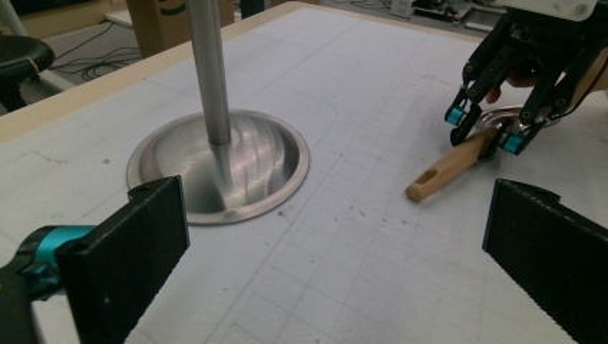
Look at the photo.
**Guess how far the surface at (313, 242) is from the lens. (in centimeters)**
21.0 centimeters

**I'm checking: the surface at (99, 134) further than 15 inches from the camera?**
No

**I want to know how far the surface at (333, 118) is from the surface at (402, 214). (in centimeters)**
14.7 centimeters

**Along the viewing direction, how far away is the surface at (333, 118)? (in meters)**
0.343 meters

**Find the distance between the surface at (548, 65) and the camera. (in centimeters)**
24.7 centimeters

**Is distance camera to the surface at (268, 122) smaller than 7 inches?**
No

